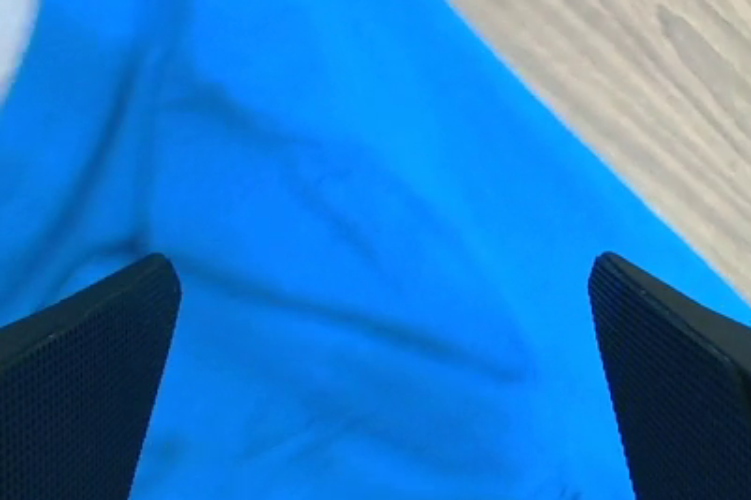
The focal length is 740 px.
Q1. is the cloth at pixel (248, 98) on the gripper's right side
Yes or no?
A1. No.

